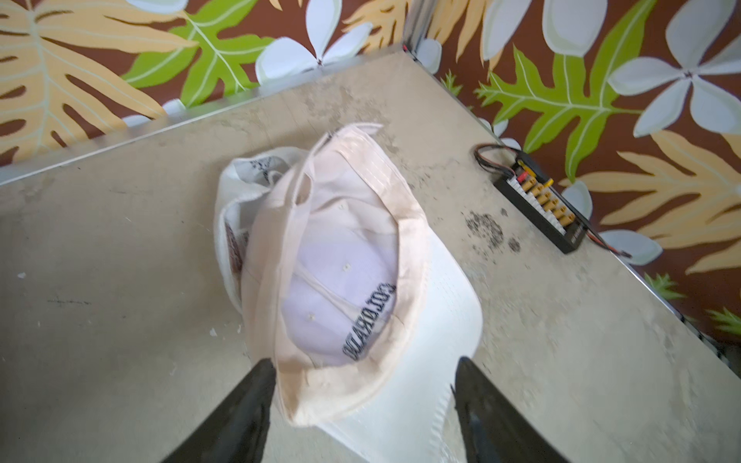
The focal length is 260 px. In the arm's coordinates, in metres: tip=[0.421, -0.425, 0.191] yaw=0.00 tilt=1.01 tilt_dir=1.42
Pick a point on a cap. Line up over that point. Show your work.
Cap: at (348, 280)
Going straight down, the gripper lands at: (335, 381)
Gap right in the picture: about 0.016 m
Gap up in the picture: about 0.088 m
Picture right, in the arm's axes = (cos(yaw), sin(yaw)) = (cos(0.00), sin(0.00)) = (1.000, 0.000)
Picture up, in the arm's axes = (-sin(yaw), cos(yaw)) = (0.000, 1.000)
Move = gap right * picture right + gap up * picture up = 0.016 * (1.000, 0.000) + 0.088 * (0.000, 1.000) = (0.016, 0.088) m
New position = tip + move = (0.421, -0.425) + (0.016, 0.088) = (0.437, -0.337) m
Length of the move = sqrt(0.016^2 + 0.088^2) = 0.089 m
Lined up before the move (within 0.02 m)? 0.089 >= 0.02, so no
